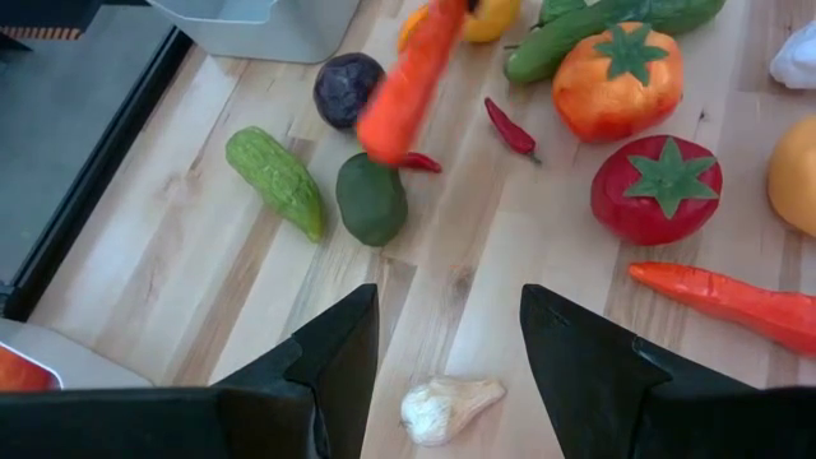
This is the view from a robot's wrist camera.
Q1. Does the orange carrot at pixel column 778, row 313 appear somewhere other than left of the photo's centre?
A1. Yes

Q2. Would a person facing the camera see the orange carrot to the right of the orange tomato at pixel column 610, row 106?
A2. No

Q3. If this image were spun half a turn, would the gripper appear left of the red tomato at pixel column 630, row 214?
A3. No

